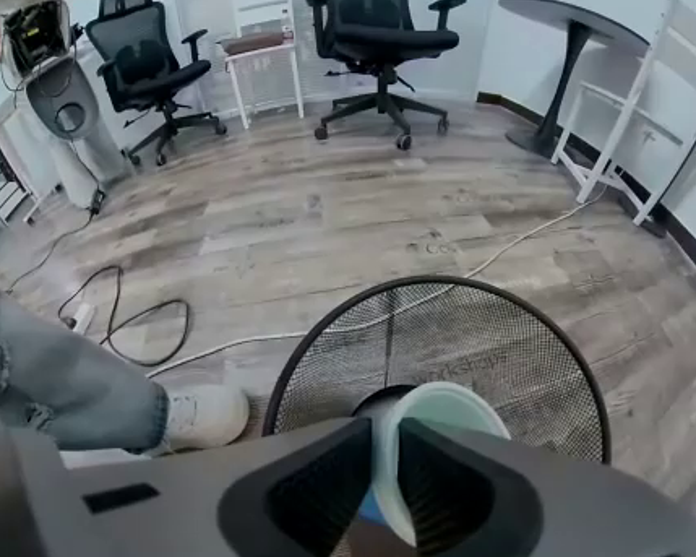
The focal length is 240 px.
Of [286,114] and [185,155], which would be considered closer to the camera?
[185,155]

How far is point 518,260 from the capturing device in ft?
1.79

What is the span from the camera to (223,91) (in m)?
1.62

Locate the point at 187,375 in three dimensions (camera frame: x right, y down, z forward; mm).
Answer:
(-324, 185, 429)

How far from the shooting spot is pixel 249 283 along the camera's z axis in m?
0.56

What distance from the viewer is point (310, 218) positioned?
701 mm

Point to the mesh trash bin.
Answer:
(523, 343)

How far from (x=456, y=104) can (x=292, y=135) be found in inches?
54.37

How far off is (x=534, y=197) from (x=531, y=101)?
59.98 inches

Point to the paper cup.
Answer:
(435, 413)

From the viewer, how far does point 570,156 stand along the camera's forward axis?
40.50 inches

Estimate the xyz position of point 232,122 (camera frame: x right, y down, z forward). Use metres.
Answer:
(-0.844, -1.110, 1.559)

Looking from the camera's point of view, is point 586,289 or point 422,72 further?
point 422,72

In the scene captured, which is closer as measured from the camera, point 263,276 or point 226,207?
point 263,276

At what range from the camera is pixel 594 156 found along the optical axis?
1.01 meters

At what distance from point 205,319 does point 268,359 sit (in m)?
0.19

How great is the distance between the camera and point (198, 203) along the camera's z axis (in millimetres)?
831

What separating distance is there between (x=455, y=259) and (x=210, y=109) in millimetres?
2219

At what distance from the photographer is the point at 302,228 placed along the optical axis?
0.68 meters
